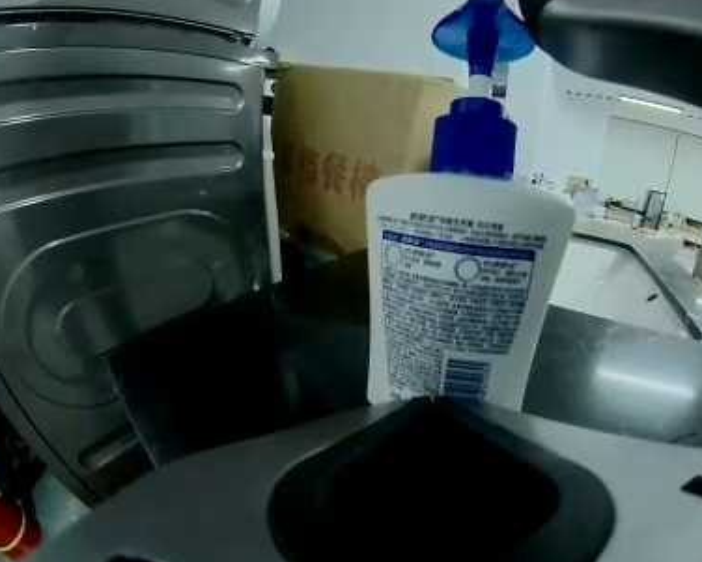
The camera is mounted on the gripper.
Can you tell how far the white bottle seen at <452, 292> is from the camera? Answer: The depth is 0.089 meters.
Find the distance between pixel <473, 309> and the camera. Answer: It's about 0.088 meters away.
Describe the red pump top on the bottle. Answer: The pump top on the bottle is blue, not red.
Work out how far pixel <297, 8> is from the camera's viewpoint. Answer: I'd say 1.182 meters.
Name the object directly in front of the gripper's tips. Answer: A white pump bottle
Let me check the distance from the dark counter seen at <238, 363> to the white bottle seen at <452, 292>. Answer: About 0.160 meters.
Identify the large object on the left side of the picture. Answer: It is a shiny grey metal panel with raised, rounded ridges pressed into it.
